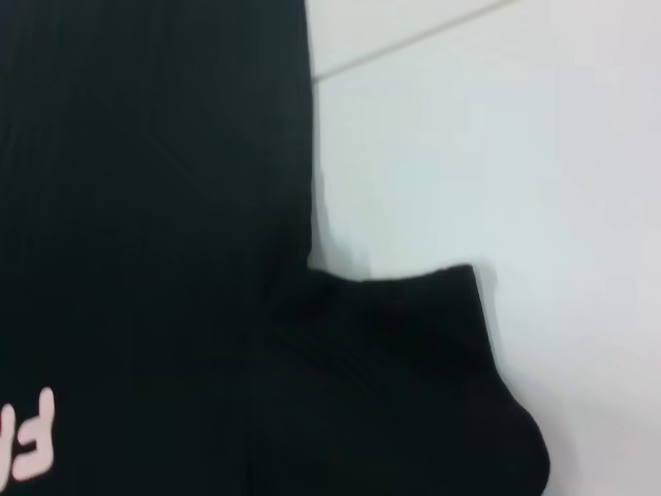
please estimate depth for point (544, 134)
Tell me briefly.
30.0 centimetres from the camera.
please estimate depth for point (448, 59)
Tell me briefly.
34.2 centimetres from the camera.
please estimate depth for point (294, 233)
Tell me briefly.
34.4 centimetres from the camera.
